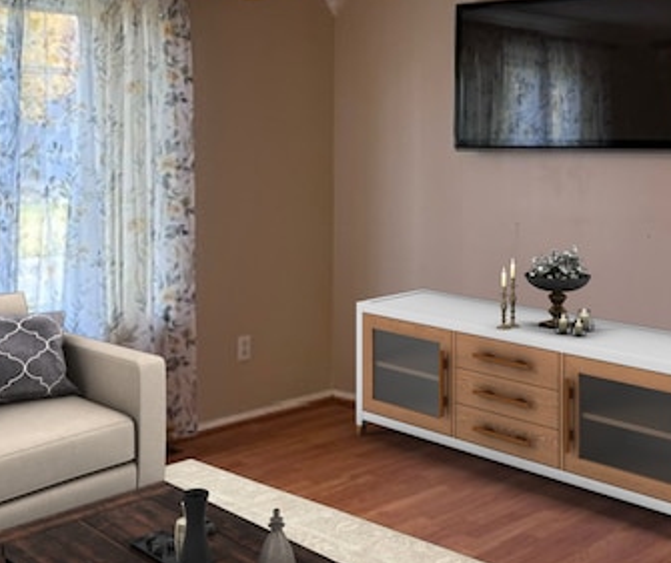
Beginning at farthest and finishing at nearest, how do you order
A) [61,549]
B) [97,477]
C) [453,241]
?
[453,241], [97,477], [61,549]

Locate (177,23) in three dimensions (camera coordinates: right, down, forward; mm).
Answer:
(-778, -1268, 4804)

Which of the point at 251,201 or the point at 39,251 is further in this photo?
the point at 251,201

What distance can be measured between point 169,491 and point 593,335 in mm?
2074

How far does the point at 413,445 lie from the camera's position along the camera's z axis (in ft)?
15.7

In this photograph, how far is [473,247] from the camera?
507 cm

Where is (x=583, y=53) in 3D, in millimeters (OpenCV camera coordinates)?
(1143, -1042, 4387)

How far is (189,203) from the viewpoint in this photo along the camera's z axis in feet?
16.2

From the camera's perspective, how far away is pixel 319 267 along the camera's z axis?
5744mm

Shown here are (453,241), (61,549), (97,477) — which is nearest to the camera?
(61,549)

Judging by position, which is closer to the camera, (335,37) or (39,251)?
(39,251)

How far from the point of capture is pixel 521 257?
485cm

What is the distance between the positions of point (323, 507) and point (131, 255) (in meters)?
1.67

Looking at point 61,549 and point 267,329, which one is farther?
point 267,329

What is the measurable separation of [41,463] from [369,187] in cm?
288

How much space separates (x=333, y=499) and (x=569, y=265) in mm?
1484

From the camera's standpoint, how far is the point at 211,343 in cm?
523

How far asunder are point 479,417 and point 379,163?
1829 millimetres

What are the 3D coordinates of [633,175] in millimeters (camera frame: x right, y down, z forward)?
(1381, -487, 4360)

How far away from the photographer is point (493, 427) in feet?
14.0

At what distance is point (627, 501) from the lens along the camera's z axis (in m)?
3.81

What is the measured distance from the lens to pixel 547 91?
454cm

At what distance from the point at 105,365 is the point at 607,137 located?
8.04ft
